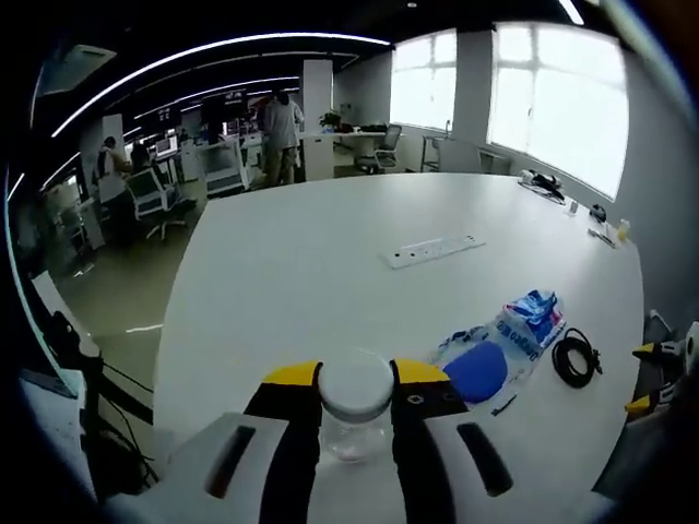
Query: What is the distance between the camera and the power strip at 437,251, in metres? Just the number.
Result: 0.485
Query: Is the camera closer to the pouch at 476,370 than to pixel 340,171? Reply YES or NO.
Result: YES
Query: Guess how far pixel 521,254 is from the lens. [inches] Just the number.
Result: 19.2
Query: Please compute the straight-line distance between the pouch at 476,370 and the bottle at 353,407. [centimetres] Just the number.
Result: 24.2
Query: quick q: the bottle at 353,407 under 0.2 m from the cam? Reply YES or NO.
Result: YES
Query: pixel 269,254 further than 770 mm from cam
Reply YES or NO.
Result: NO
